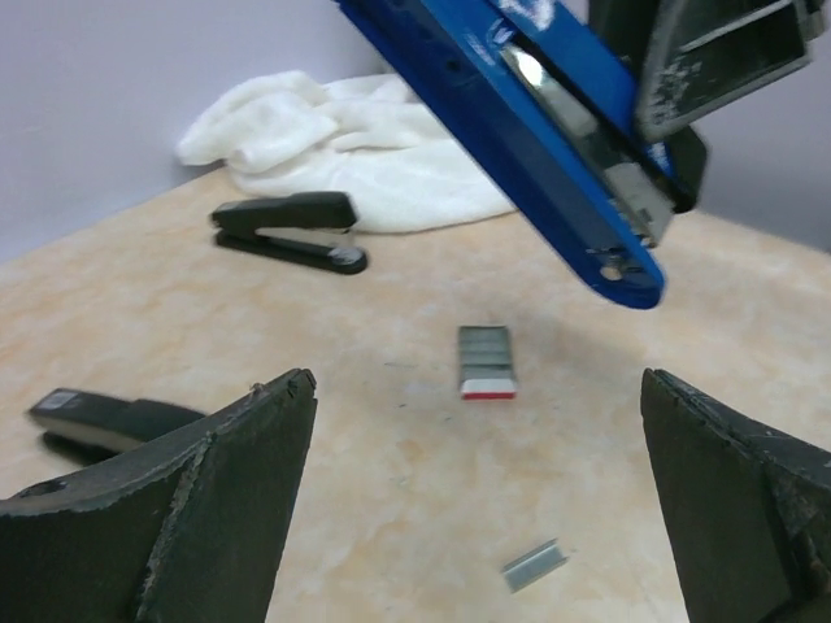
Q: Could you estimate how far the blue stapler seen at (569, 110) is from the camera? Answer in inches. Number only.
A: 7.1
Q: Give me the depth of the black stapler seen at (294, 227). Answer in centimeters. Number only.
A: 49.7
